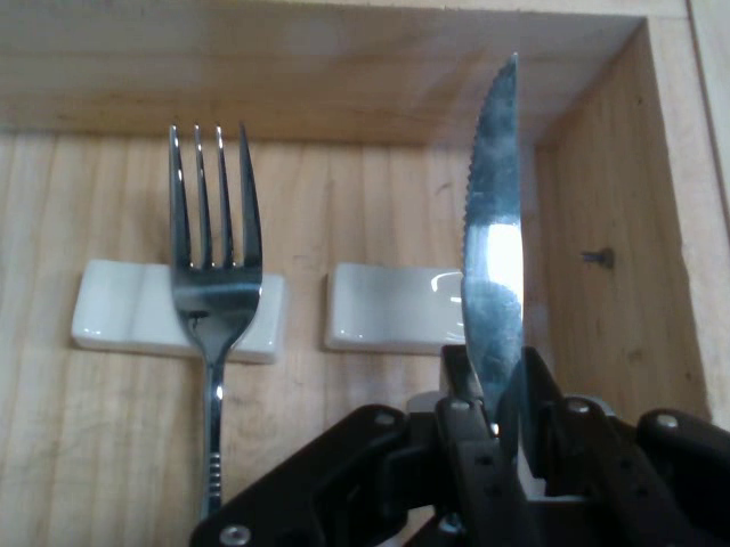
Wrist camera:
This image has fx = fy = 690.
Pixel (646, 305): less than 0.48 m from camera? Yep
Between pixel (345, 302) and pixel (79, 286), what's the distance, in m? ~0.105 m
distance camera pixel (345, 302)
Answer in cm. ~26.0 cm
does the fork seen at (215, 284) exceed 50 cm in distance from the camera Nope
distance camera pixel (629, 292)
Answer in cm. ~23.0 cm
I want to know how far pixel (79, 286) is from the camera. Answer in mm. ~271 mm
